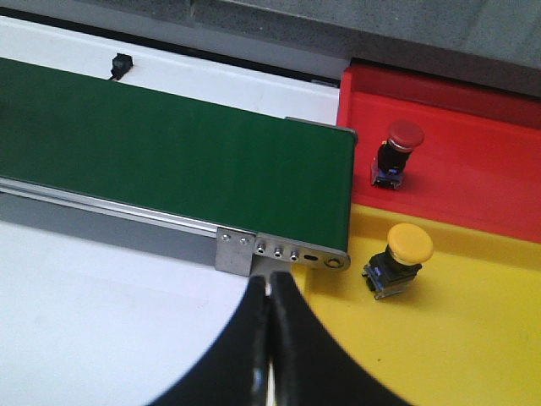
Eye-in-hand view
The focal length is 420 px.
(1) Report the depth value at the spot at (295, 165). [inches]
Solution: 16 in.
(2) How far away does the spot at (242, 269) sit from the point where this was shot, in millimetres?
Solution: 385 mm.
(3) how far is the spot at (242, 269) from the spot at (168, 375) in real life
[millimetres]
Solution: 107 mm.
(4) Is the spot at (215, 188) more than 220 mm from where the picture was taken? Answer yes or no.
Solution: Yes.
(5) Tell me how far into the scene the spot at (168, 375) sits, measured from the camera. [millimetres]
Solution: 330 mm.
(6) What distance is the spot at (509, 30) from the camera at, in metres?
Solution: 0.50 m.
